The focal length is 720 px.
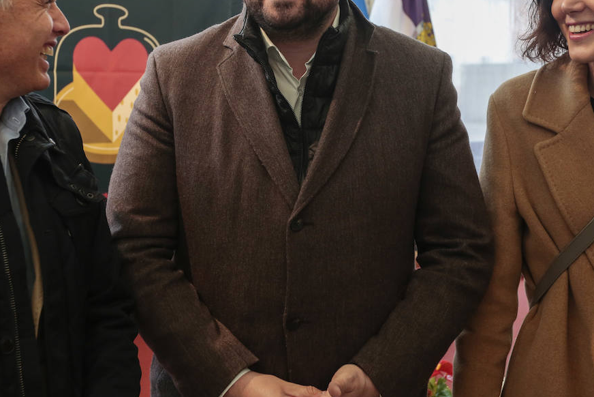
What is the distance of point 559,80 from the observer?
5.63ft

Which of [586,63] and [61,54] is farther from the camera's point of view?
[61,54]

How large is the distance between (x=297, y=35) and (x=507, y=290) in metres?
0.76

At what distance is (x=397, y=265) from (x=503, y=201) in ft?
0.94

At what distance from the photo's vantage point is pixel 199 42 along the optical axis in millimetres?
1670

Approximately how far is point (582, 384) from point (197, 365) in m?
0.83

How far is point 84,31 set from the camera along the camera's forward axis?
2892 millimetres

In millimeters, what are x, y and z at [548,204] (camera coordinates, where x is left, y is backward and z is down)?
(-557, -1605, 13)

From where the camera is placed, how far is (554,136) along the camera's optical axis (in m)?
1.62

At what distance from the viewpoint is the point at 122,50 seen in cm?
300

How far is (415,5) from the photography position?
3.89 meters

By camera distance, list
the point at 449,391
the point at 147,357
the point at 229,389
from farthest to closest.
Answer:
the point at 147,357
the point at 449,391
the point at 229,389

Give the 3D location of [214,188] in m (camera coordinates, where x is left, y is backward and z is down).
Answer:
(0.18, -1.53, -0.02)

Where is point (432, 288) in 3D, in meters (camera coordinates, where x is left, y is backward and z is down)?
(-0.29, -1.55, 0.19)

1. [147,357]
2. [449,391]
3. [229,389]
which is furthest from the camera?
[147,357]

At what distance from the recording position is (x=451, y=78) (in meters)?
1.65

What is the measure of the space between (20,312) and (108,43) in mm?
1960

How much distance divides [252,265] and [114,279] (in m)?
0.29

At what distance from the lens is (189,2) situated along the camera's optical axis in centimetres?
314

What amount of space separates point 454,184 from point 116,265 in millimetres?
743

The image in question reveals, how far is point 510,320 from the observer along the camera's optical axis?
1683 mm

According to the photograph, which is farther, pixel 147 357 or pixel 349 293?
pixel 147 357

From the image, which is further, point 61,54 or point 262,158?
point 61,54
